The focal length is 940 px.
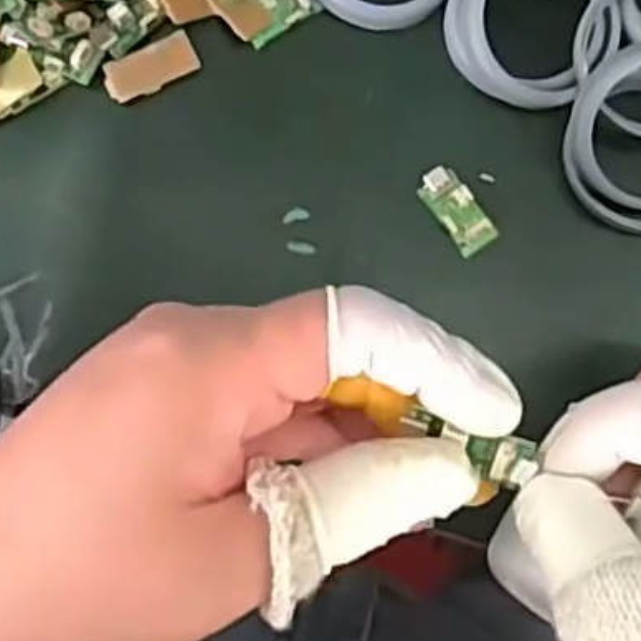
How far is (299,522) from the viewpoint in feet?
0.68

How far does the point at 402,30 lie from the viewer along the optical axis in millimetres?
336

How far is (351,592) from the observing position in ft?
1.48

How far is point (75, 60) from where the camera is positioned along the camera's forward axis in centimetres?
32.6

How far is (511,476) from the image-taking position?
223 mm

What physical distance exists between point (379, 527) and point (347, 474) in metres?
0.01

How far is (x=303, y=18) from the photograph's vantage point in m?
0.34

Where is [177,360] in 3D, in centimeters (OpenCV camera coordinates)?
(-2.9, 0.8, 20.0)

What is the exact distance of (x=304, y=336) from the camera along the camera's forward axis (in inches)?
8.04

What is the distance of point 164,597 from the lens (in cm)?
20.1

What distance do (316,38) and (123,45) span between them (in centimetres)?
6.9

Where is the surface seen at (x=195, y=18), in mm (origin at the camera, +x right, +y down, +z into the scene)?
(-44, -106, 325)

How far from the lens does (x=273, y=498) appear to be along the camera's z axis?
203 mm

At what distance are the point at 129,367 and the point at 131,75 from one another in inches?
6.09

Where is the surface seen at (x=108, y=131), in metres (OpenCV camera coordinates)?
(-0.076, -0.069, 0.340)
